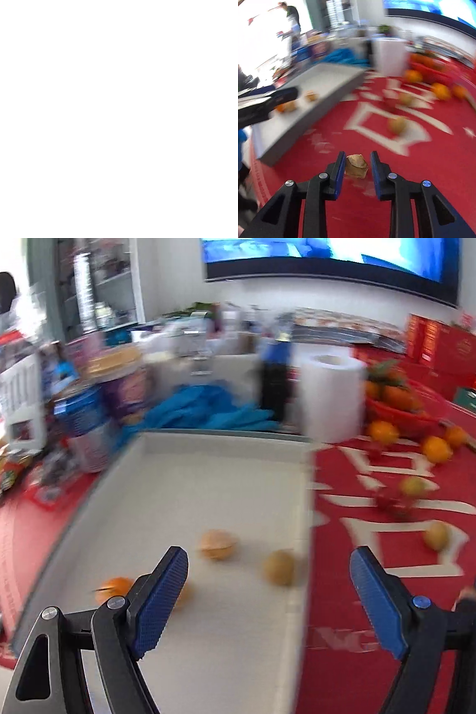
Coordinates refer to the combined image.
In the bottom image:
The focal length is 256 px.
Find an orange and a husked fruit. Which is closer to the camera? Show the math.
Orange: pixel (116, 586), depth ≈ 14.5 cm
Husked fruit: pixel (216, 544), depth ≈ 18.4 cm
Depths: 14.5 < 18.4
Closer to the camera: orange
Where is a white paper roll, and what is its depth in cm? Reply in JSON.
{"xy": [331, 396], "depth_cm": 27.4}
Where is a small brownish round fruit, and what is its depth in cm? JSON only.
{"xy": [279, 567], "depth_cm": 17.0}
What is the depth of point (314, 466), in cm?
28.2
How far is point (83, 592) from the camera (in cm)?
16.4
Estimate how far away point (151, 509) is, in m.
0.234
